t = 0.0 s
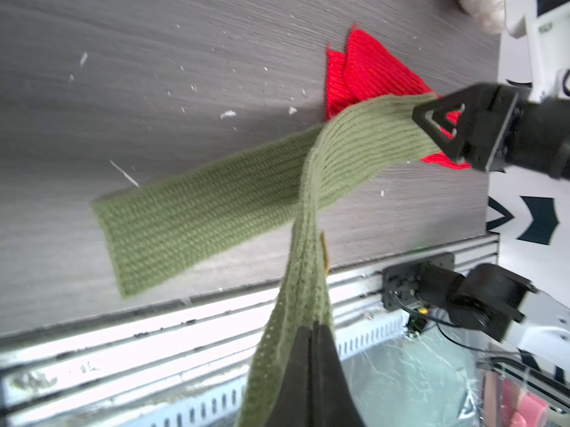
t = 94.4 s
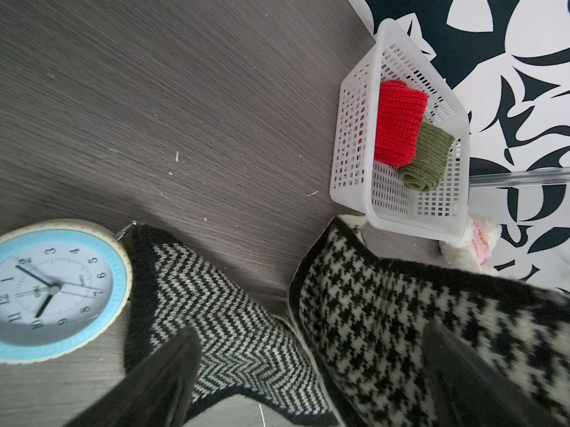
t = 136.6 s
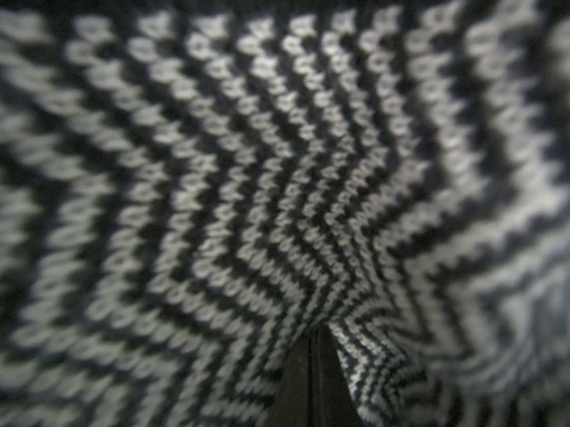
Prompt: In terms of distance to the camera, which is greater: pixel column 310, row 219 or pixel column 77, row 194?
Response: Pixel column 310, row 219

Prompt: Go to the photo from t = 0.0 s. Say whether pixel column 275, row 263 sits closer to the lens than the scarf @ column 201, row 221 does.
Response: No

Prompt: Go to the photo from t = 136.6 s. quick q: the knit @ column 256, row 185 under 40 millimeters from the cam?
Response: No

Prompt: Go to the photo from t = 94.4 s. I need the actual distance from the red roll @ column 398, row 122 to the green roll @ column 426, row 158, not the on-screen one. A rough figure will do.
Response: About 122 millimeters

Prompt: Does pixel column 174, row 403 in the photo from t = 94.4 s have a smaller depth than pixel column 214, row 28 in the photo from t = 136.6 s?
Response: No

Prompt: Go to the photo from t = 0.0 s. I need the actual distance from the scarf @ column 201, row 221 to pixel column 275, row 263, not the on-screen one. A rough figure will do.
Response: About 99 millimeters

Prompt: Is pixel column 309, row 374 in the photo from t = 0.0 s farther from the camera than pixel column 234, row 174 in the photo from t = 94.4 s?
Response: No

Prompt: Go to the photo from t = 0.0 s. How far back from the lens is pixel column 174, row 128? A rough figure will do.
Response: About 235 millimeters

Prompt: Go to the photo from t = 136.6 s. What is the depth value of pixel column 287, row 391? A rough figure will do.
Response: About 65 millimeters

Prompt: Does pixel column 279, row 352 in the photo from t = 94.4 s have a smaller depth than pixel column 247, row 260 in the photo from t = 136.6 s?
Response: No

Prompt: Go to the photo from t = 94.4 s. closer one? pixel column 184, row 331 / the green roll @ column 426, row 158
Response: Pixel column 184, row 331

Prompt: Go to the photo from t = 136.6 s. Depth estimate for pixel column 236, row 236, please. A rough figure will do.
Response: About 74 millimeters

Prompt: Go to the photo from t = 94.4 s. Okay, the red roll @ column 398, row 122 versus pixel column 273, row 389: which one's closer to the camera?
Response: Pixel column 273, row 389

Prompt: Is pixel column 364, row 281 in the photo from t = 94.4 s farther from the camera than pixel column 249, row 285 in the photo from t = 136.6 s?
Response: Yes

